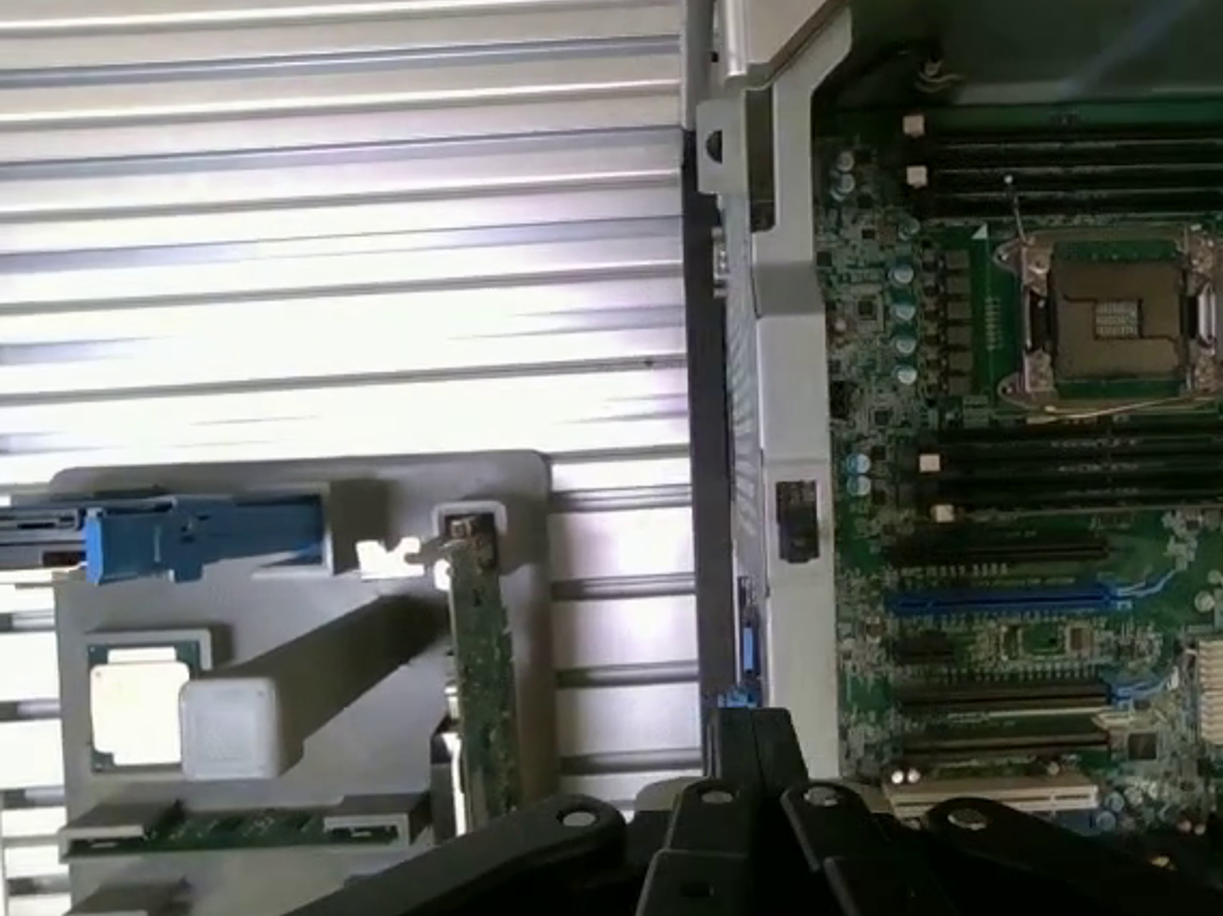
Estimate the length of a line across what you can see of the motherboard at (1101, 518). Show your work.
Actual size ≈ 30.4 cm
Edges: (1094, 105), (1108, 832)
Size in pixels = √((1108 − 1094)² + (832 − 105)²) = 727 px
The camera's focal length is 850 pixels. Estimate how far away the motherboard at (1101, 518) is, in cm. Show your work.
Distance from the camera = focal length × actual size / size in pixels = 850 × 30.4 / 727 = 35.5 cm
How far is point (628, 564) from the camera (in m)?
0.378
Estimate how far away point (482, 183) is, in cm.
37.1
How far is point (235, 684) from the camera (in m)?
0.231
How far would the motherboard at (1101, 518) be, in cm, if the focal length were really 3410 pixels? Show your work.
Distance from the camera = focal length × actual size / size in pixels = 3410 × 30.4 / 727 = 142.6 cm
